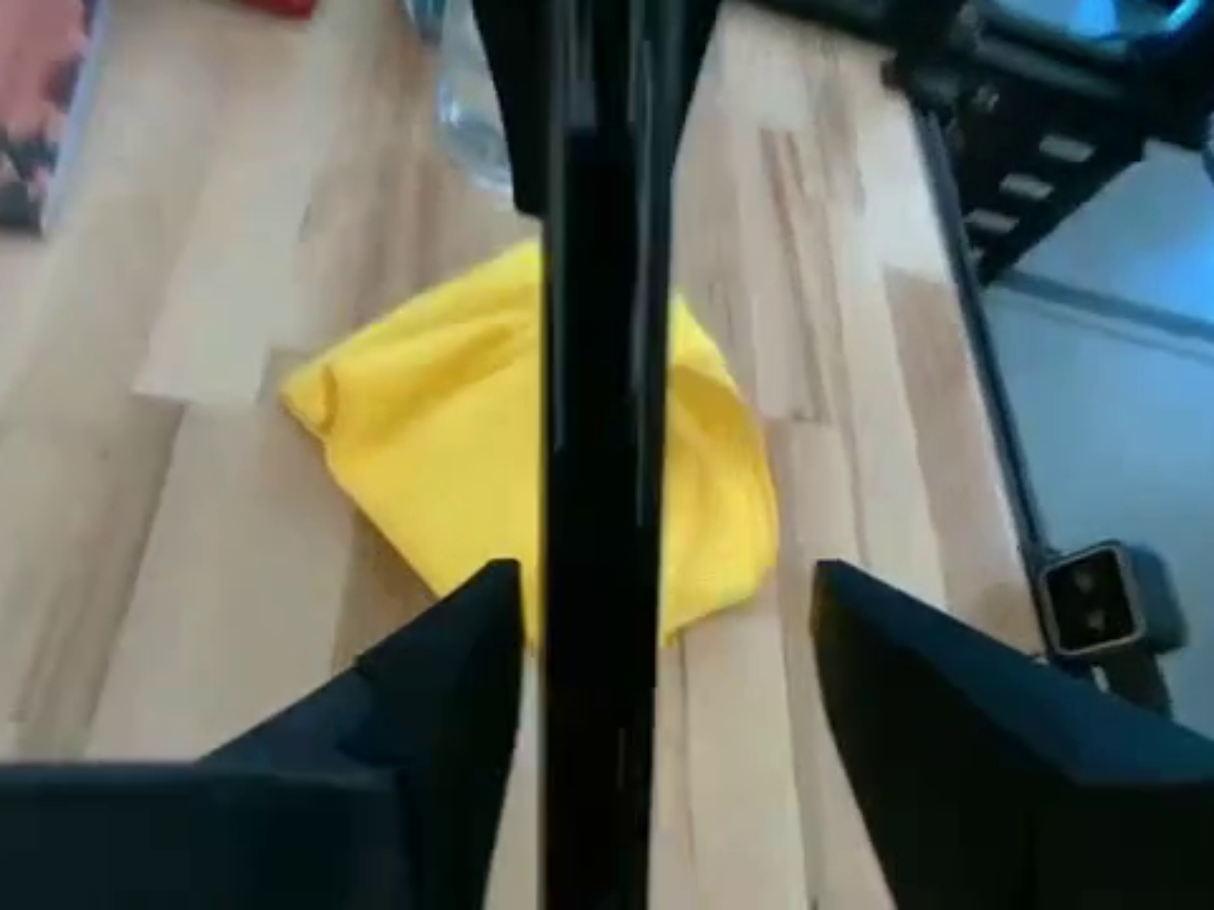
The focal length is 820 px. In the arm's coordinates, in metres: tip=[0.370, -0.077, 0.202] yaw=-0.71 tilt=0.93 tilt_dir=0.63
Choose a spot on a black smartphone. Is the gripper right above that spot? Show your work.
Black smartphone: pixel (600, 302)
Going straight down, the gripper lands at: (459, 819)
Error right in the picture ≈ -0.023 m, after correcting for the viewing angle (in raw pixels, the point is right of the landing spot)
Error up in the picture ≈ 0.012 m
Picture right, in the arm's axes = (cos(yaw), sin(yaw)) = (cos(-0.71), sin(-0.71)) = (0.758, -0.652)
Picture up, in the arm's axes = (-sin(yaw), cos(yaw)) = (0.652, 0.758)
Move = error right * picture right + error up * picture up = -0.023 * (0.758, -0.652) + 0.012 * (0.652, 0.758) = (-0.010, 0.024) m
Goal = tip + move = (0.370, -0.077) + (-0.010, 0.024) = (0.360, -0.053) m
Distance to move = sqrt((-0.010)^2 + 0.024^2) = 0.026 m
Lined up (within 0.02 m)? 0.026 >= 0.02, so no
